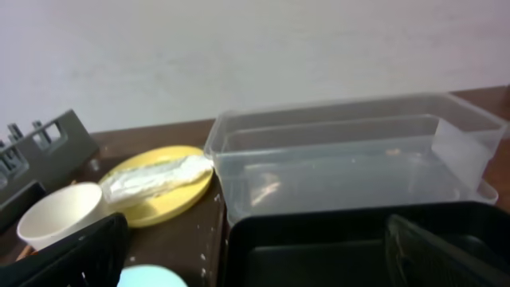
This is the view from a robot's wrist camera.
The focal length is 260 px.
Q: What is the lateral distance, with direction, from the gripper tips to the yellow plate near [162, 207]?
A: left by 0.130 m
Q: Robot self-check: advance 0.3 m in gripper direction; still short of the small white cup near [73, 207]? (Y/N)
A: N
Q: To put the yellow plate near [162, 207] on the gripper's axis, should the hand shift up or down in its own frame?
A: down
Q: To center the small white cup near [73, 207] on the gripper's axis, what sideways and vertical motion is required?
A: left by 0.201 m, down by 0.114 m
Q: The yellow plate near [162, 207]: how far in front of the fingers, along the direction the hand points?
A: 0.221 m
